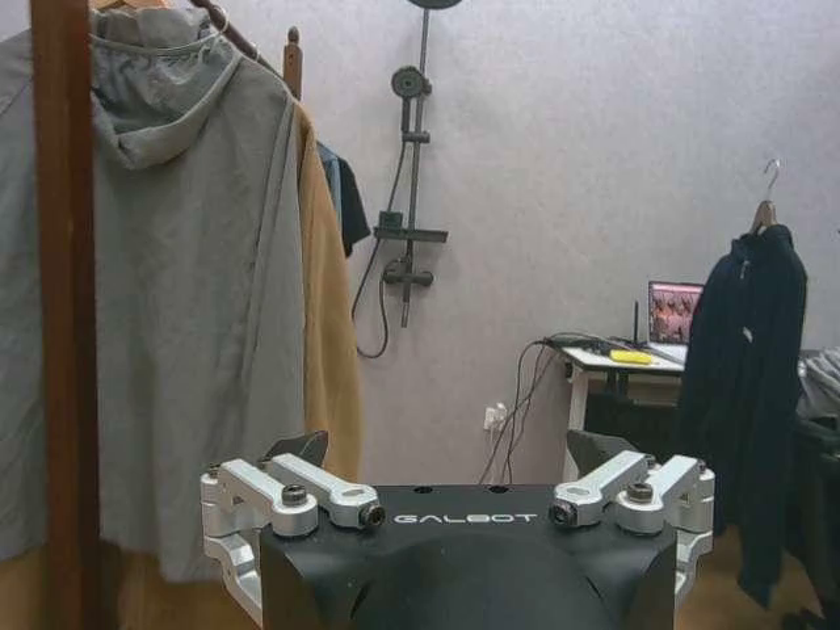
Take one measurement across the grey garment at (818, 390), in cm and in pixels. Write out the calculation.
Actual size ~ 13.3 cm
Opposite edges: (818, 355), (818, 416)
Apparent size = 416 - 355 = 61 px
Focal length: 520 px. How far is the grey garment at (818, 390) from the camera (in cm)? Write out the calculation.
Distance from the camera = focal length * actual size / apparent size = 520 * 13.3 / 61 = 113.4 cm
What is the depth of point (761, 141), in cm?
200.0
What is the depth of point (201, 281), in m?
0.648
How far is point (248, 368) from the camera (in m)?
0.654
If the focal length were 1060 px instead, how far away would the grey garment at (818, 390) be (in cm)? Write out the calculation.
Distance from the camera = focal length * actual size / apparent size = 1060 * 13.3 / 61 = 231.1 cm
